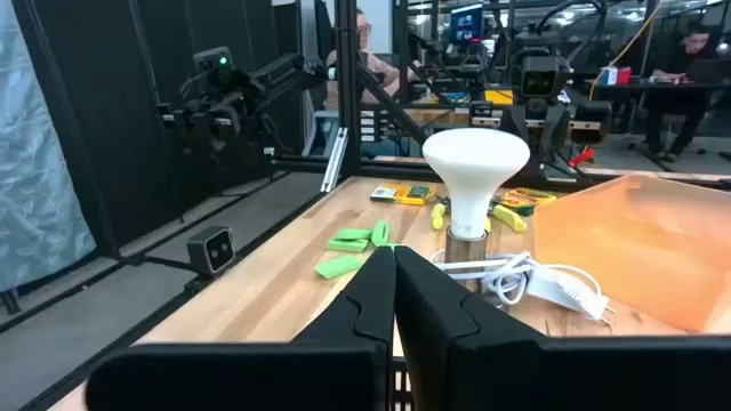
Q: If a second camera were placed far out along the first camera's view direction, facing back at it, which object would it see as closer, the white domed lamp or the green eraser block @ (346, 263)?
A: The green eraser block
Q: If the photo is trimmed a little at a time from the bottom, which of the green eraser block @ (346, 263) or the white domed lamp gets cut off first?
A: The green eraser block
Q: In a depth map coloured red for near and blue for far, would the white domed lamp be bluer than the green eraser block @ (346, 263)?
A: No
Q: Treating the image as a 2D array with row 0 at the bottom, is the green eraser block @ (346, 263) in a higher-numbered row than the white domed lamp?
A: No
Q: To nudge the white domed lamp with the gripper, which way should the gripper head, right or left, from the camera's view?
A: Right
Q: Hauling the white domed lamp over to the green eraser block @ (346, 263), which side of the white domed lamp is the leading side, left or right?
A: Left
